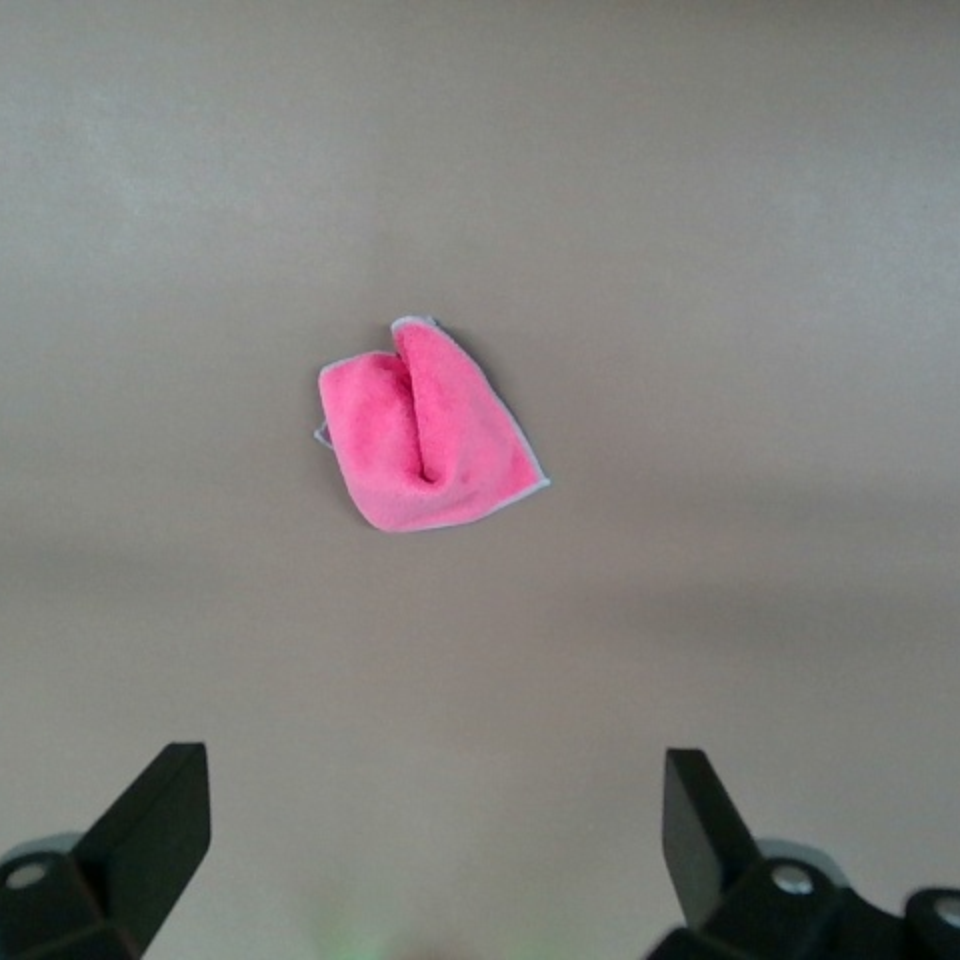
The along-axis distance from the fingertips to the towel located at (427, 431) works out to 36 cm.
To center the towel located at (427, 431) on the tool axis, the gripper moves 3 cm to the left and 5 cm up.
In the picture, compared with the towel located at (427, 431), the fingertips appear lower.
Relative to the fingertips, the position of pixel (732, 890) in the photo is lower.
